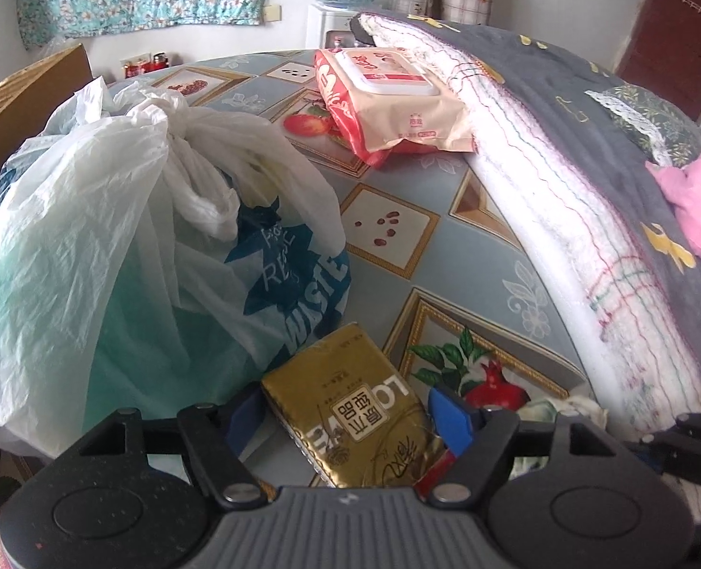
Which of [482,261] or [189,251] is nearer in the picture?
[189,251]

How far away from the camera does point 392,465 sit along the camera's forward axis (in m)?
0.124

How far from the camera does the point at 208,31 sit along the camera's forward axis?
4.277 feet

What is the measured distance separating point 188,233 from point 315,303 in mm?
74

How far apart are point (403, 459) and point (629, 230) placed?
205 millimetres

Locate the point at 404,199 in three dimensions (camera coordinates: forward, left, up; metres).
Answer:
(0.258, -0.040, 0.063)

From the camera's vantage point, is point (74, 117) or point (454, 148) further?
point (454, 148)

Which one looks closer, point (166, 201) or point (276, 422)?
point (166, 201)

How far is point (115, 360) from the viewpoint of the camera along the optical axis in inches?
4.15

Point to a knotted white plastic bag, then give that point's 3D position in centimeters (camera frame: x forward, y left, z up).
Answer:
(121, 249), at (10.4, 7.8, 1.3)

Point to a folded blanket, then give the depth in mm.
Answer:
(573, 210), 196 mm

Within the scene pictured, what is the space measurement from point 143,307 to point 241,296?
42mm

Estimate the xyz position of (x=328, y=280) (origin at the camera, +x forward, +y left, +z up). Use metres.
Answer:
(0.191, 0.012, 0.002)

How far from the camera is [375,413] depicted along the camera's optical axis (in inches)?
5.18

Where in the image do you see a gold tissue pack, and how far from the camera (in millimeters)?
(354,410), 131 millimeters

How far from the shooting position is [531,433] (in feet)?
0.275

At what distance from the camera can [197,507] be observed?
51mm

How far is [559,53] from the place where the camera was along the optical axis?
49.5 centimetres

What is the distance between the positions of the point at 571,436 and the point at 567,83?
589mm

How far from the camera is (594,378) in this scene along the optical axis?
18.1 cm
